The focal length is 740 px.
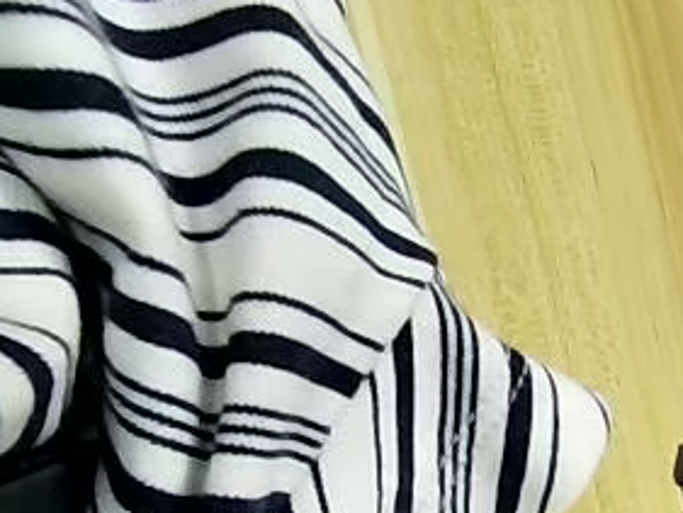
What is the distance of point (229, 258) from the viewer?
8.9cm

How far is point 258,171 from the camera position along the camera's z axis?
93mm

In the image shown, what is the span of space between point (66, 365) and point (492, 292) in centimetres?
11.0

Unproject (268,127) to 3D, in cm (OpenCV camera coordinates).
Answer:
(-0.9, -1.5, 9.5)

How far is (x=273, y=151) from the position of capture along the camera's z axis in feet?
0.308

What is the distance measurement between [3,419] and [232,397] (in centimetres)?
2.3

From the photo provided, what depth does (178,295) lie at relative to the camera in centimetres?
8.3

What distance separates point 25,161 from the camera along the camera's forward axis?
0.080 meters

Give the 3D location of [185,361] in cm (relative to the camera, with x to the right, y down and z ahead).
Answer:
(-1.7, 1.2, 8.2)

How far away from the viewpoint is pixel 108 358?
0.266 feet

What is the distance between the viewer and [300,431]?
86mm

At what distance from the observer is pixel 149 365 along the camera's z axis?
8.1cm

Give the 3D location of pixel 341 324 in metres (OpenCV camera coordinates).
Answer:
(0.000, 0.008, 0.090)

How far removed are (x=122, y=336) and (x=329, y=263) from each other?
2.5 centimetres

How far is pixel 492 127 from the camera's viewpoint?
181 millimetres
